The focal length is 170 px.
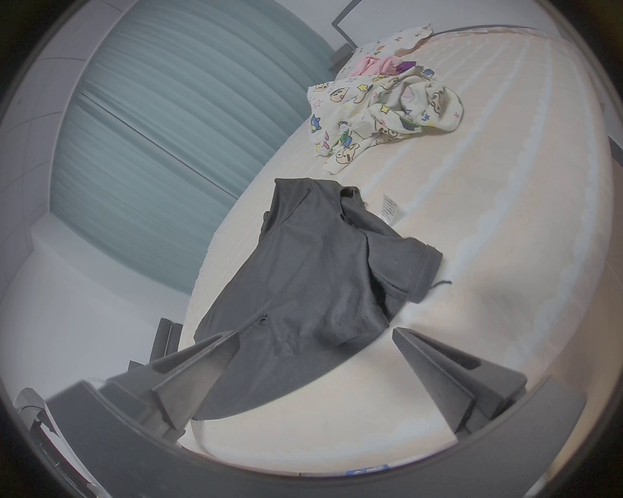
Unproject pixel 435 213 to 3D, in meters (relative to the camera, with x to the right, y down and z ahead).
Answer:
(0.116, -0.033, 0.134)

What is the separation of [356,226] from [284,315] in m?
0.134

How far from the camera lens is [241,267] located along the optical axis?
0.376m

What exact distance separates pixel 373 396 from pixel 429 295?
87mm

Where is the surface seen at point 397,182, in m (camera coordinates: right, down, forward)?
(0.107, -0.083, 0.185)

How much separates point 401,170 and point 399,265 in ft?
0.486

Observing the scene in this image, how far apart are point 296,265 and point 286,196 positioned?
0.634ft

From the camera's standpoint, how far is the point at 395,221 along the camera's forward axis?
16.4 cm

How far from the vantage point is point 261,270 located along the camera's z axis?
301mm

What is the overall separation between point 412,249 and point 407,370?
8.6 centimetres

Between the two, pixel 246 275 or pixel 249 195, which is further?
pixel 249 195

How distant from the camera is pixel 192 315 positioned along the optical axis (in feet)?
1.940

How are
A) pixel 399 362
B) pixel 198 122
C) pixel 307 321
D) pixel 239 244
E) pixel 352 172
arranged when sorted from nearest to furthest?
pixel 399 362 → pixel 307 321 → pixel 352 172 → pixel 239 244 → pixel 198 122

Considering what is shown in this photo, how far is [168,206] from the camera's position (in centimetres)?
140.1

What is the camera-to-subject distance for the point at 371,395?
9.7cm

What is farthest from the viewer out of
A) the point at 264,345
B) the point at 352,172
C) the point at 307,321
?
the point at 352,172

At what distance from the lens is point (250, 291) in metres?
0.291

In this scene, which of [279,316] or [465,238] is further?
[279,316]

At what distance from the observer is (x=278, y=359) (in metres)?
0.164

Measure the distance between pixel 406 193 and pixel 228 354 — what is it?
0.214 meters

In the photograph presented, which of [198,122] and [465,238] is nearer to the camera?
[465,238]

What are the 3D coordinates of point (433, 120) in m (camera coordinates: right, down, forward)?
(0.155, -0.162, 0.149)

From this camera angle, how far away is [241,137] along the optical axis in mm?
1273
